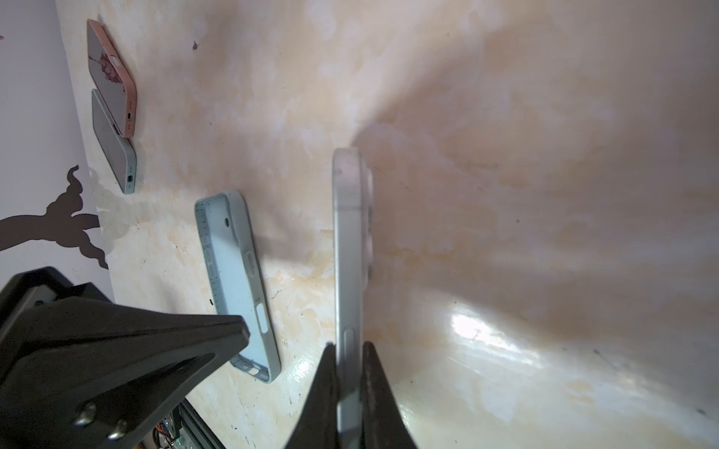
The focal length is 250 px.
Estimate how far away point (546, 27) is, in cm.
8.0
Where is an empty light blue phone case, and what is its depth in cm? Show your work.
Location: (237, 280)
Opposite edges: (217, 194), (257, 379)
Size in the image = √((257 - 217)² + (379 - 194)²) = 189 px
Physical size ≈ 15.5 cm
Depth = focal length × physical size / size in the image = 250 × 15.5 / 189 = 20.5 cm
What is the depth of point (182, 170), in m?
0.258
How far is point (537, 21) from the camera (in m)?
0.081
